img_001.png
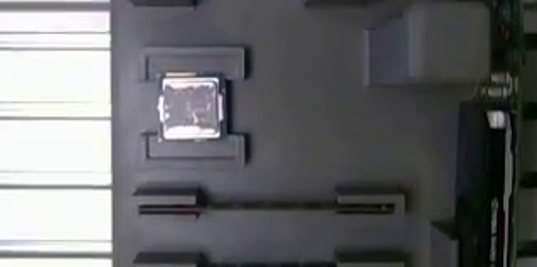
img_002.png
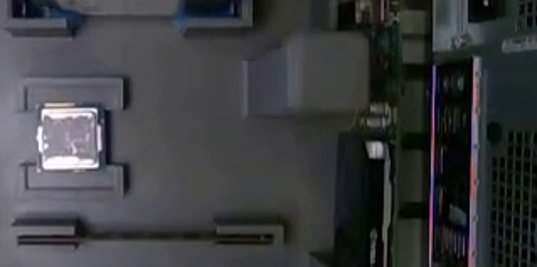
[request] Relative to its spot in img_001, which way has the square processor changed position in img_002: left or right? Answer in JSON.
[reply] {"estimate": "left"}
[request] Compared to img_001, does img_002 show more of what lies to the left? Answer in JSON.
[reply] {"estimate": "no"}
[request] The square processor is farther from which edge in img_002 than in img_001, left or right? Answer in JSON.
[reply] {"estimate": "right"}
